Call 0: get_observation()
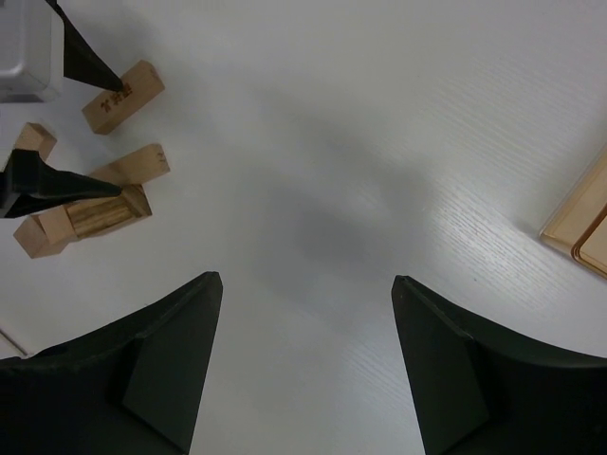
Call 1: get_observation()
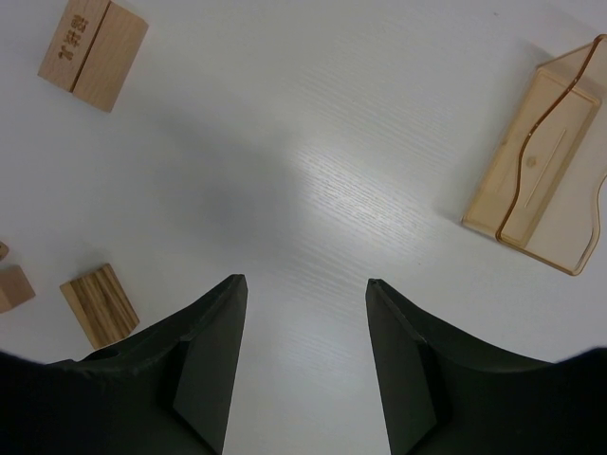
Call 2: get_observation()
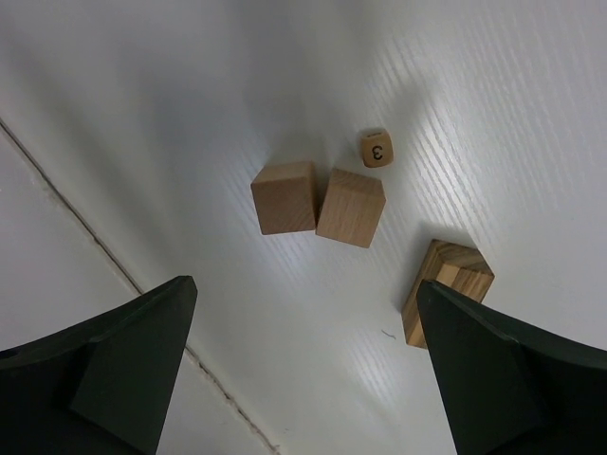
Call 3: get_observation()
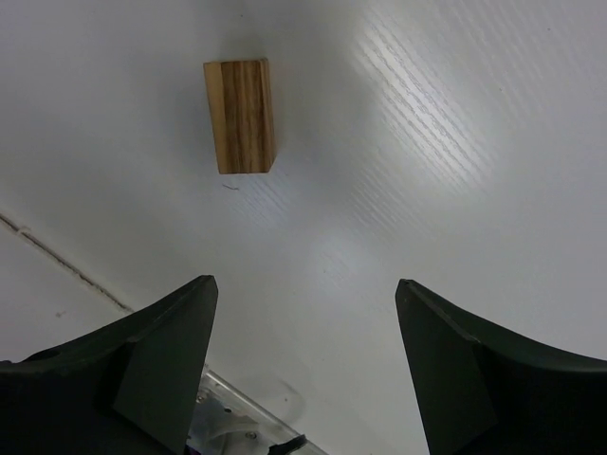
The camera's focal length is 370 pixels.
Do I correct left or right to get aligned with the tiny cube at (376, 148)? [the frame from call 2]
Right
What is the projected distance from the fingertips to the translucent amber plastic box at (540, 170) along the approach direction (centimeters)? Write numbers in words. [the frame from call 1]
Eighteen centimetres
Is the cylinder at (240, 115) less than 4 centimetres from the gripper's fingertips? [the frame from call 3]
Nope
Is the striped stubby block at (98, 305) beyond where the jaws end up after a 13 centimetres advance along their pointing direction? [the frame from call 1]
Nope
